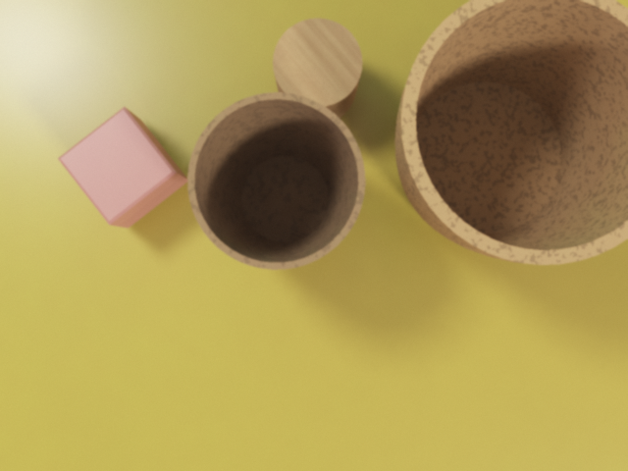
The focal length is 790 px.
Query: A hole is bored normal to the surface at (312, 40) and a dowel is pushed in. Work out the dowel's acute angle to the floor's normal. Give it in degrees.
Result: Approximately 0 degrees.
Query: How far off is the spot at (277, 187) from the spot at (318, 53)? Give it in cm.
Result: Approximately 5.8 cm.
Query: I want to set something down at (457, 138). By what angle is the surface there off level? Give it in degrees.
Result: Approximately 0 degrees.
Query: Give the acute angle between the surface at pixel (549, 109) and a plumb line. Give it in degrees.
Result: Approximately 10 degrees.
